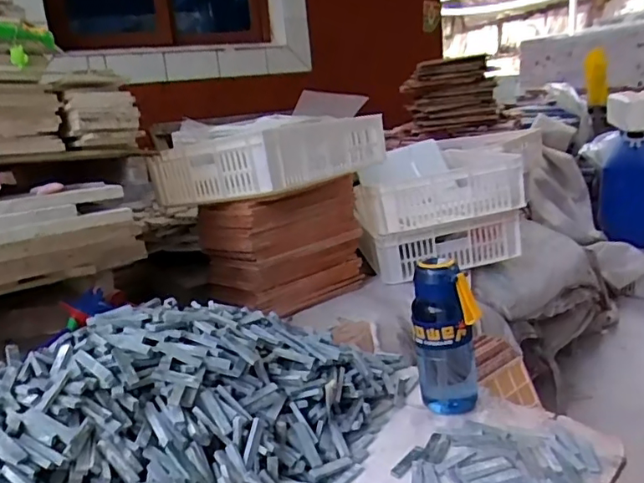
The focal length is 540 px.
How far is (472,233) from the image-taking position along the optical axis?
1.49m

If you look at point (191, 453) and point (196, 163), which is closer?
point (191, 453)

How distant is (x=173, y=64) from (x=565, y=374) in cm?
209.0

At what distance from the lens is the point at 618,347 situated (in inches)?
67.94

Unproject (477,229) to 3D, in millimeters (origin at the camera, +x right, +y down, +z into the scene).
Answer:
(427, -33, 1487)

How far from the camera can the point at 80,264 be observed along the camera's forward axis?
1047 mm

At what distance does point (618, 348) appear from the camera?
5.644ft

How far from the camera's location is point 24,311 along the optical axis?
112.9 cm

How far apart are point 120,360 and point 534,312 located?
127.2 cm

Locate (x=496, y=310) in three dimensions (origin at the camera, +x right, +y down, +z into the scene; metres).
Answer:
(0.477, 0.189, 1.486)

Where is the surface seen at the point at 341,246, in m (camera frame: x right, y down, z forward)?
(0.051, 0.014, 1.414)

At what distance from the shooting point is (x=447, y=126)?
247.6 cm

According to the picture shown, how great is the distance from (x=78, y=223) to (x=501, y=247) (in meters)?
1.10

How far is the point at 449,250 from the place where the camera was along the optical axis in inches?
60.25

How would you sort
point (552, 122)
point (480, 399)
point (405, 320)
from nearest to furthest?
point (480, 399) < point (405, 320) < point (552, 122)

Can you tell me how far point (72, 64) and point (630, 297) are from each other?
2322 mm

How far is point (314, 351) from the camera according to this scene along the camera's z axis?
806mm

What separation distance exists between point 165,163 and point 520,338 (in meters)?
1.07

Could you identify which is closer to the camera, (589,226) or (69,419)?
(69,419)

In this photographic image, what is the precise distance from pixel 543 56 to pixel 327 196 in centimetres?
177.4

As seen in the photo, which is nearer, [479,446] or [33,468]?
[33,468]

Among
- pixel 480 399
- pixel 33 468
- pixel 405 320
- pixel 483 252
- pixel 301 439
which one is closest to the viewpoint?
pixel 33 468

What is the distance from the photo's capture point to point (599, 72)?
221.3 cm
